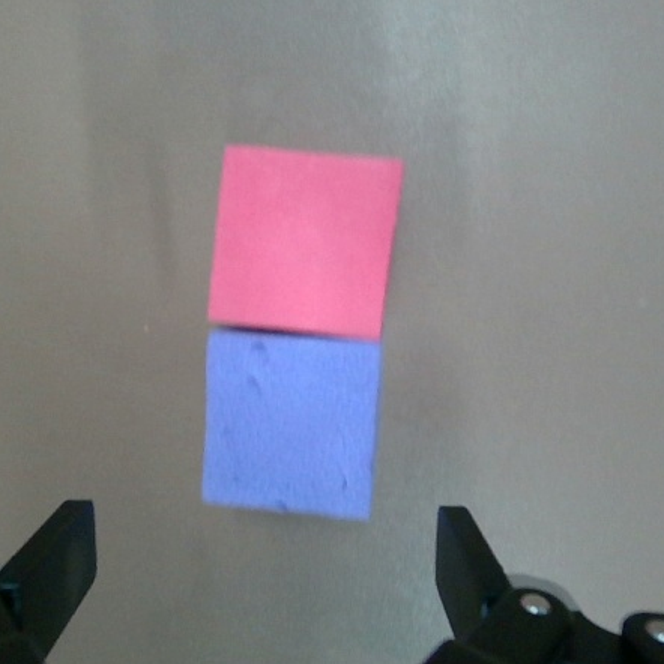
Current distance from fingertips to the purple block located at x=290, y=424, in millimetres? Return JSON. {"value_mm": 43}
